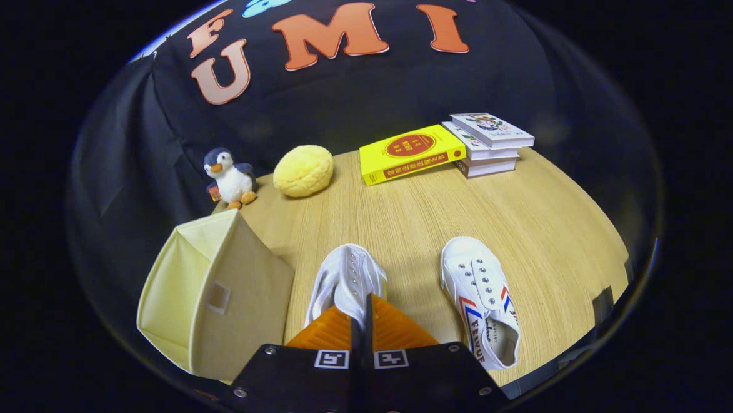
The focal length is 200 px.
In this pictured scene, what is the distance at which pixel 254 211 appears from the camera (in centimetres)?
52.2

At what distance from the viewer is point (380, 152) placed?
51.6cm

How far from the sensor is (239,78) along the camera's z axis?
49.4 cm

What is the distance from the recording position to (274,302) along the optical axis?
242 millimetres

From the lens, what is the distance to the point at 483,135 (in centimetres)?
40.4

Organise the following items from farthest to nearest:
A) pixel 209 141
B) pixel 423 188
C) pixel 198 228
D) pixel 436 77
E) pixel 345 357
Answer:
pixel 209 141 > pixel 436 77 > pixel 423 188 > pixel 198 228 > pixel 345 357

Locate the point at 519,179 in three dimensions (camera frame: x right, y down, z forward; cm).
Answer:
(36.1, -7.5, 38.3)

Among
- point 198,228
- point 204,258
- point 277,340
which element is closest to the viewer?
point 277,340

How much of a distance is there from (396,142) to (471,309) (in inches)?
18.93

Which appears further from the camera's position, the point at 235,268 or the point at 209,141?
the point at 209,141

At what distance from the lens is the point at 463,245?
0.25 metres

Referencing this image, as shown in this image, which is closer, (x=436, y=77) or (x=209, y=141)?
(x=436, y=77)

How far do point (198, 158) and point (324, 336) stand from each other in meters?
1.07

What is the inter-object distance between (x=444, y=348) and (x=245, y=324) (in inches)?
8.85

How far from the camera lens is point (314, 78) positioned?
536mm

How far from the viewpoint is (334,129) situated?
0.68 m

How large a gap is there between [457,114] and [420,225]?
479 mm

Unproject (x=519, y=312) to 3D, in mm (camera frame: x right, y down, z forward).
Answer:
(212, 163, 184)

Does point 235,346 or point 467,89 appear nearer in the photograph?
point 235,346

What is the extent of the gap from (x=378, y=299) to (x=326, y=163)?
1.368 ft

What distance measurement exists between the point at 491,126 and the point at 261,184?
742 mm

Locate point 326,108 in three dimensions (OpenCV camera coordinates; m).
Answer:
(-0.134, -0.385, 0.619)

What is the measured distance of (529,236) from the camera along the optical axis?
271 millimetres
